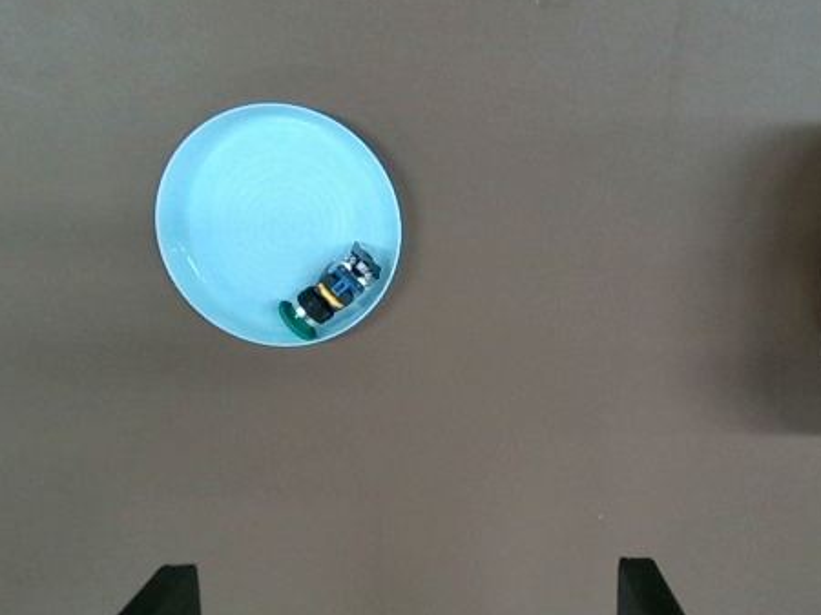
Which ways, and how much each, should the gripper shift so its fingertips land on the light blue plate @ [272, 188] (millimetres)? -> Left: 133 millimeters, up: 118 millimeters and forward: 390 millimeters
